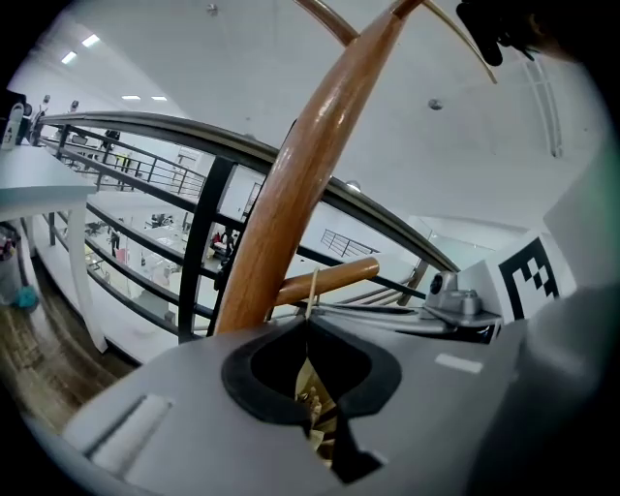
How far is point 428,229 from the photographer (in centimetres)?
330.3

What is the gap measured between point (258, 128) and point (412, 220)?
472.1 centimetres

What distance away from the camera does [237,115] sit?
2784 mm

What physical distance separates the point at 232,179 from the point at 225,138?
120 millimetres

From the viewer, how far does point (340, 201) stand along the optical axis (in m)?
0.423

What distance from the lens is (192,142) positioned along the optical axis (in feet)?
1.008

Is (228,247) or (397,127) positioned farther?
(228,247)

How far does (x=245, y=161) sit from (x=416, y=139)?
3.541 metres

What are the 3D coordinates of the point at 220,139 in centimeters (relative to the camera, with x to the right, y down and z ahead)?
(-23.8, -28.7, 31.4)

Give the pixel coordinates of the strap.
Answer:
[313, 291]

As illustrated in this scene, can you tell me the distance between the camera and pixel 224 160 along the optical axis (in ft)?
1.109

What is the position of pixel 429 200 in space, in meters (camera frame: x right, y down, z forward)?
(2.467, -0.907, 2.388)

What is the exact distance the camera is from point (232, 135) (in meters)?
0.323

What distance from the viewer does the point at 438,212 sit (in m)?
2.199

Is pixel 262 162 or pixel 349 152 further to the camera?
pixel 349 152

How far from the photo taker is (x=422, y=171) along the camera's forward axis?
2617 mm

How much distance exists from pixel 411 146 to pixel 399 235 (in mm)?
3408

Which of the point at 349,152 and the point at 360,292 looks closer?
the point at 360,292
